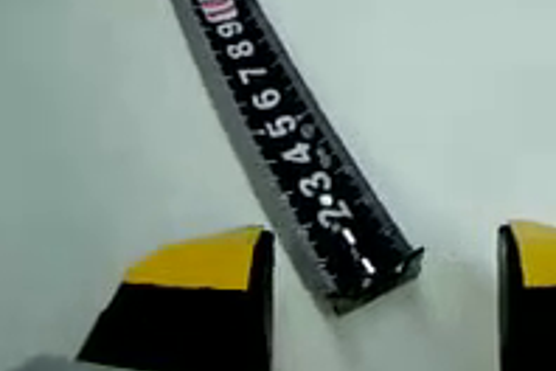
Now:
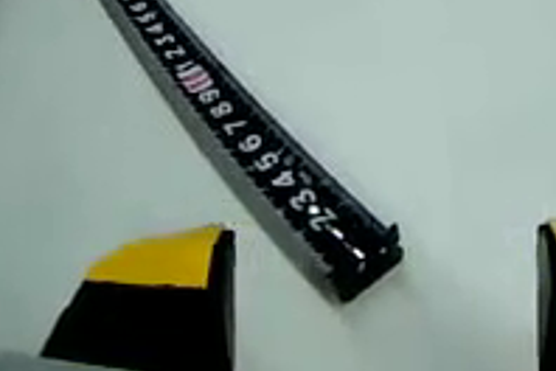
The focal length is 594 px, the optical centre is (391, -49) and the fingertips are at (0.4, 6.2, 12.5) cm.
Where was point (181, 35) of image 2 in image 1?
out of view
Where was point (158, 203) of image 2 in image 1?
[156, 148]
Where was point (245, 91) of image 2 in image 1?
[273, 32]
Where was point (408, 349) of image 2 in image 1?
[409, 367]
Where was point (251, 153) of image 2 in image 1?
[265, 112]
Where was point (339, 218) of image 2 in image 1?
[355, 217]
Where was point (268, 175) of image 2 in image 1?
[279, 145]
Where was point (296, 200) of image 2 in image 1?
[306, 184]
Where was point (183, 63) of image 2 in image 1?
out of view
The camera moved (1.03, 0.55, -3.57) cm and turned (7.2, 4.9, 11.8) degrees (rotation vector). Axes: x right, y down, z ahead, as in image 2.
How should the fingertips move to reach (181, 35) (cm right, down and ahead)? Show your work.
Match in image 1: out of view, so can't triangulate
Depth by eye ~ 23.4 cm
Right of the camera ~ -8.7 cm
Down from the camera ~ 3.5 cm
From the fingertips = (right, down, depth) - fingertips = (-8.7, 3.5, 23.4) - (0.4, 6.2, 12.5) = (-9.1, -2.7, 10.9) cm
Between the fingers? no
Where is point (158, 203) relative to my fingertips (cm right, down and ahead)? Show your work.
Match in image 1: (156, 148)
Lens distortion: too large to triangulate
Depth by eye ~ 18.8 cm
Right of the camera ~ -8.4 cm
Down from the camera ~ 9.1 cm
From the fingertips = (right, down, depth) - fingertips = (-8.4, 9.1, 18.8) - (0.4, 6.2, 12.5) = (-8.8, 2.9, 6.3) cm
Between the fingers? no
